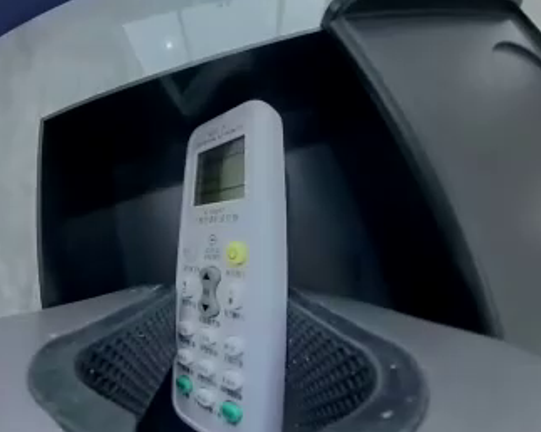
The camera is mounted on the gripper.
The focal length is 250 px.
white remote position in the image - (x=226, y=250)
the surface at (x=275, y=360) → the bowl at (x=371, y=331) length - no bowl in this image
